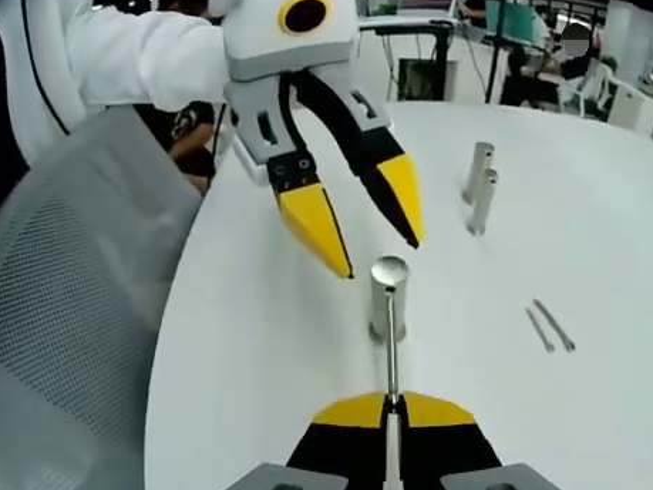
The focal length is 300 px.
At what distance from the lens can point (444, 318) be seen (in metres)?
0.193

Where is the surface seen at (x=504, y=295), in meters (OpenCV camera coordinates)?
(0.134, 0.038, 0.198)

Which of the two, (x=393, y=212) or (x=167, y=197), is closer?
(x=393, y=212)

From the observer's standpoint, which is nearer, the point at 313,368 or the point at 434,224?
the point at 313,368

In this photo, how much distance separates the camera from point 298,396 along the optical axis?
0.167 m

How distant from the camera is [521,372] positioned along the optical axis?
152 mm

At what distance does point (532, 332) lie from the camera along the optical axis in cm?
17.0

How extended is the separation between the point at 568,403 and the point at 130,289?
0.354 meters

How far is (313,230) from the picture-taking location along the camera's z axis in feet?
0.440

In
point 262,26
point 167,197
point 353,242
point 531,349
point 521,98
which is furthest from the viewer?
point 521,98

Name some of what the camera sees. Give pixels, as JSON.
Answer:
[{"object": "cotter pin", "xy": [389, 346]}]

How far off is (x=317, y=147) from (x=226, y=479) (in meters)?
0.390

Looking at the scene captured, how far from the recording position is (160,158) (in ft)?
0.981

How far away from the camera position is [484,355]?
167 mm

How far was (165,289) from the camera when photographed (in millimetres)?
268

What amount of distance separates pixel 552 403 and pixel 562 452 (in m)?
0.035

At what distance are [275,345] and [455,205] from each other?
0.709 feet

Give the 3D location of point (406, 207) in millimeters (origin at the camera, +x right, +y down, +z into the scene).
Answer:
(39, -19, 146)
